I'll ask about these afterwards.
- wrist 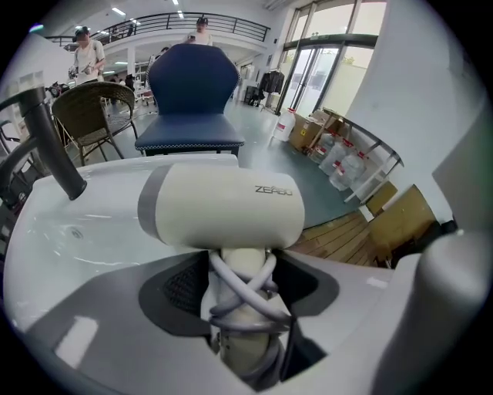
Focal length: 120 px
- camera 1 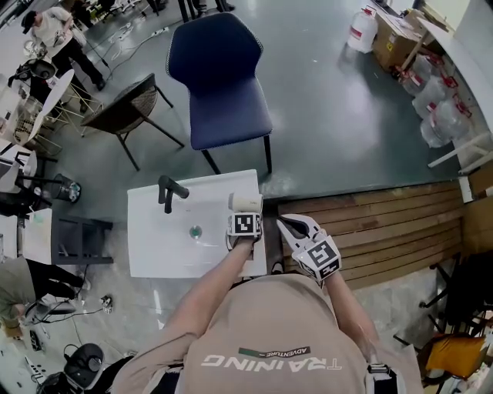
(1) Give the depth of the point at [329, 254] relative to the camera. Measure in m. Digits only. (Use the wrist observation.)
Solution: 0.74
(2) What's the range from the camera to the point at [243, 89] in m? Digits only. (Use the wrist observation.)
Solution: 4.04
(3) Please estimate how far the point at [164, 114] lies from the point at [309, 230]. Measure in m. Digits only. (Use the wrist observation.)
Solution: 1.23
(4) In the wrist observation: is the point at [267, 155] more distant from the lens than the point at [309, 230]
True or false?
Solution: true
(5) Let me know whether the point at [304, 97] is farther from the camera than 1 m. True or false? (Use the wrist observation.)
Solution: true
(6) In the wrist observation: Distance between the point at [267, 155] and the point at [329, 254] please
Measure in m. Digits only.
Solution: 1.20
